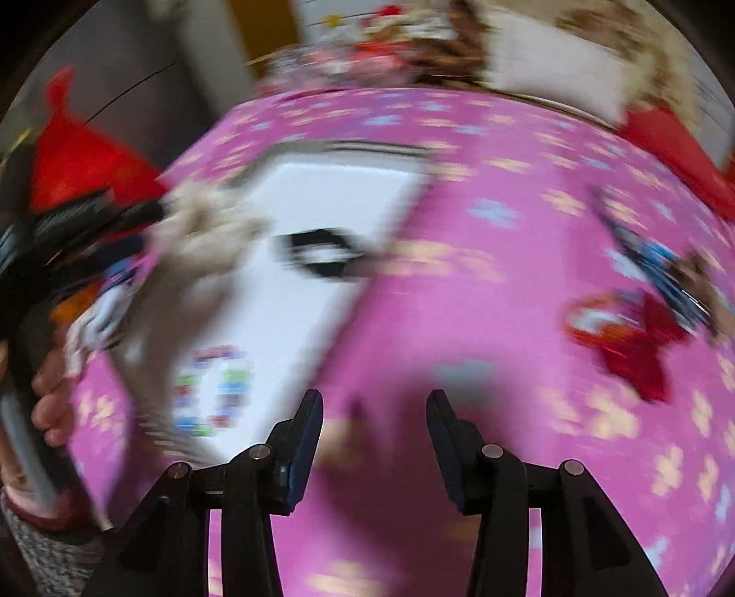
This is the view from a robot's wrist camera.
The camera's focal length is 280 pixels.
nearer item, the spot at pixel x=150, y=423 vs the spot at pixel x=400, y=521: the spot at pixel x=400, y=521
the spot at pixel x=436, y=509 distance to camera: 13 cm
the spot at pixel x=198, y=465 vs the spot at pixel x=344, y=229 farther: the spot at pixel x=344, y=229
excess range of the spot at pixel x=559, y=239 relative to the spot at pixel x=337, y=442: 4 cm
